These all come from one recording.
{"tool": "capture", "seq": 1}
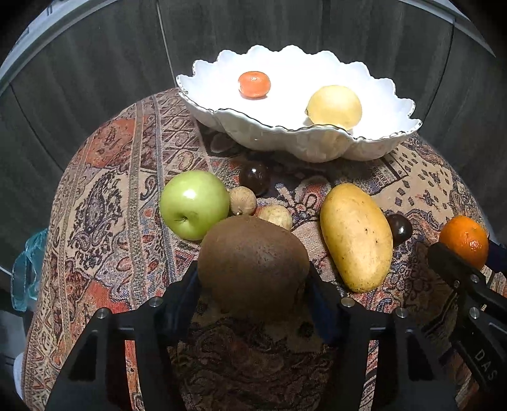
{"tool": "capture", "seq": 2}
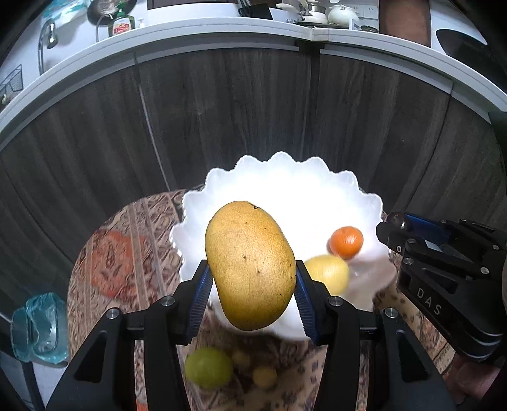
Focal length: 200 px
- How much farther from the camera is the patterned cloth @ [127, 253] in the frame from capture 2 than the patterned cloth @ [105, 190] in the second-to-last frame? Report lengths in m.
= 0.094
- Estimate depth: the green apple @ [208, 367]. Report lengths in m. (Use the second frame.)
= 0.133
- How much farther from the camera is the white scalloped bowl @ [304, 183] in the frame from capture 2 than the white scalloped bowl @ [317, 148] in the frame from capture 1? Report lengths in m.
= 0.195
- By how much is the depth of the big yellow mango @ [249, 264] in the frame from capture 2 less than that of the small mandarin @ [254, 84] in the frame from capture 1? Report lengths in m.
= 0.125
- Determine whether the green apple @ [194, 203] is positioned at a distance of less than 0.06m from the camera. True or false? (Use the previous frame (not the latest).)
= False.
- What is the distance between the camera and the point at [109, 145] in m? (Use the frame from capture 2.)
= 0.310
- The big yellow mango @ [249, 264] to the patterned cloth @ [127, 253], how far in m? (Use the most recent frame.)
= 0.264
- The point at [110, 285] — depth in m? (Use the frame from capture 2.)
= 0.220
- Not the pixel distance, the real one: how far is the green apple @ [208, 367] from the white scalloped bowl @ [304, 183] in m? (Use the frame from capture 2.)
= 0.296
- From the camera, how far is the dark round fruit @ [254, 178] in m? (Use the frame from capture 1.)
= 0.150
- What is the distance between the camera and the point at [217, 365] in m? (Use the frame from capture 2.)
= 0.138
